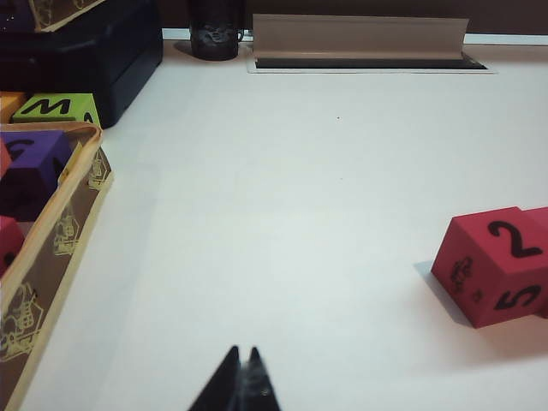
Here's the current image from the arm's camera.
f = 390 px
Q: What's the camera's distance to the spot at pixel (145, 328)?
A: The camera is 233 mm from the spot at pixel (145, 328).
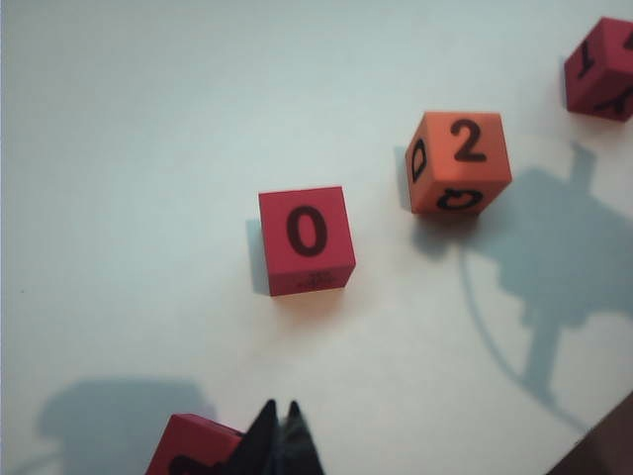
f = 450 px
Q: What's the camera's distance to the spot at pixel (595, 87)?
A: The camera is 345 mm from the spot at pixel (595, 87).
